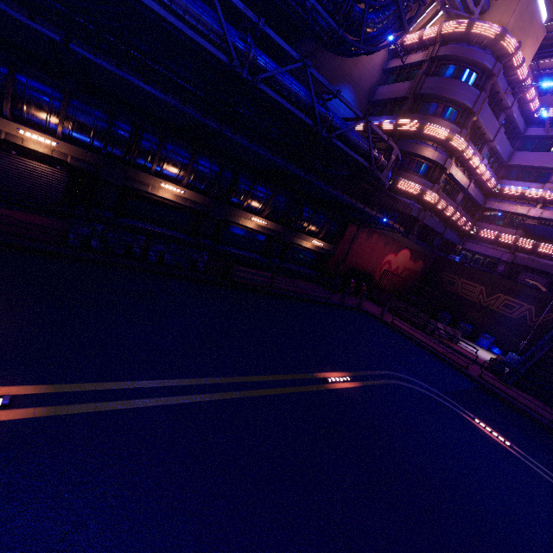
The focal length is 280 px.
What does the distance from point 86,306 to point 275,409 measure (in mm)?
5296

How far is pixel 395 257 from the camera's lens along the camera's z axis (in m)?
24.9

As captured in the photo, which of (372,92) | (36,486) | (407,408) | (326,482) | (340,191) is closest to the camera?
(36,486)

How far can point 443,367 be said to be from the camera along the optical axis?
14.1m

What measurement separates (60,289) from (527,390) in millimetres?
21494

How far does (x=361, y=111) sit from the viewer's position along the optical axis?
2797 cm

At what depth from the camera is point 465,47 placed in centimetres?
2181

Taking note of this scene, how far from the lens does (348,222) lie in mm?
20250

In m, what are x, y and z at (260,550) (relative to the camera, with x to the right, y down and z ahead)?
(-0.20, 3.46, 3.49)

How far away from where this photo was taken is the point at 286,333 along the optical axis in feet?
33.9

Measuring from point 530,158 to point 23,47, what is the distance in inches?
1517

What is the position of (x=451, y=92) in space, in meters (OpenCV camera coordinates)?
(14.15, -14.92, 22.36)

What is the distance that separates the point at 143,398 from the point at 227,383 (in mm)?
1848

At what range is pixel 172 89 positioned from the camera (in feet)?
42.3

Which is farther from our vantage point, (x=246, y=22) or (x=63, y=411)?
(x=246, y=22)

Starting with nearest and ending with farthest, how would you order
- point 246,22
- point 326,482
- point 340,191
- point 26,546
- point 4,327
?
1. point 26,546
2. point 326,482
3. point 4,327
4. point 246,22
5. point 340,191

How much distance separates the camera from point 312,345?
402 inches

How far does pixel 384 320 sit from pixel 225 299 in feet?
38.2

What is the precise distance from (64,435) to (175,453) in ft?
5.07

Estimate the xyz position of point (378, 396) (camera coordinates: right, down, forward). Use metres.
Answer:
(3.16, 3.69, 8.52)

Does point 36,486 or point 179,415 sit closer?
point 36,486

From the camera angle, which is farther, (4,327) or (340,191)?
(340,191)

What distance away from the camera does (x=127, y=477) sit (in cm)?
368
